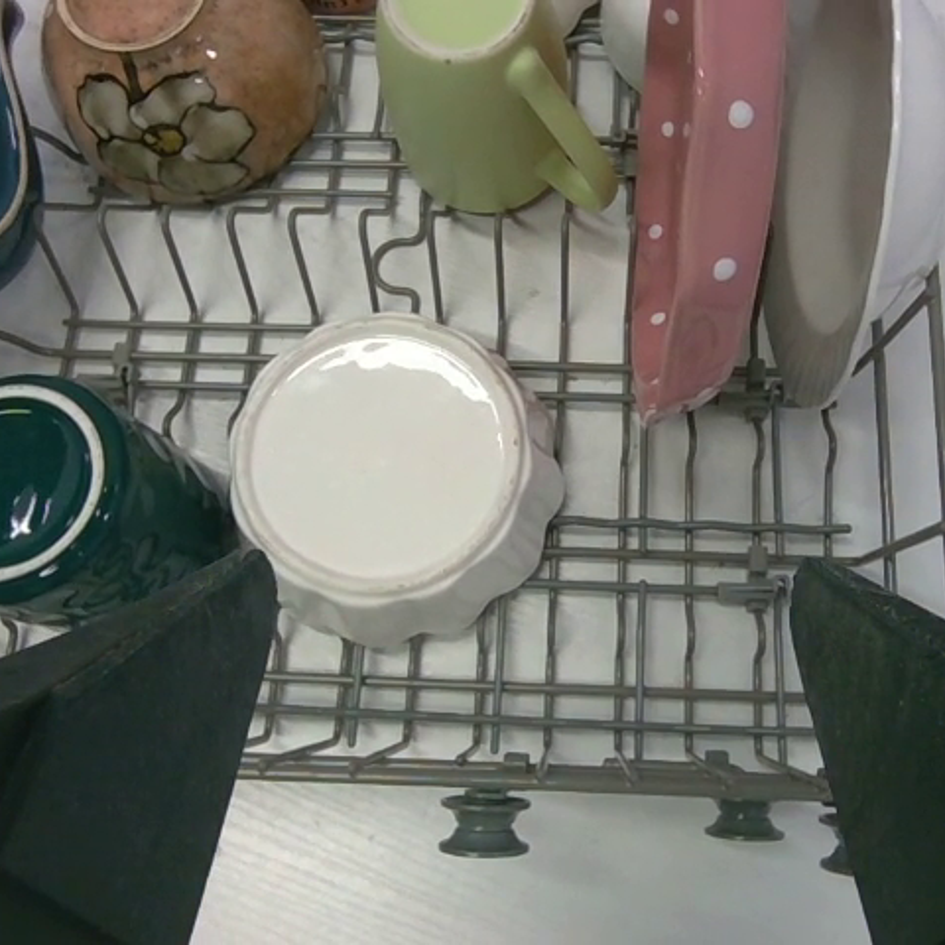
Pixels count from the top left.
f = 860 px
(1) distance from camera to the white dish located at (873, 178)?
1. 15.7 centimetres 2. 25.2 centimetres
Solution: 2.
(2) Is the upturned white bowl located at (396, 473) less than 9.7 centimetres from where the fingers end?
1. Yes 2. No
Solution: 2.
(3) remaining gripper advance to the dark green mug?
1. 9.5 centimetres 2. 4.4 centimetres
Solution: 1.
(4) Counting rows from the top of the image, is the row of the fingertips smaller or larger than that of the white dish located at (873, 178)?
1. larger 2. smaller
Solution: 1.
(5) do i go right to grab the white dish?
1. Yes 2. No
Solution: 1.
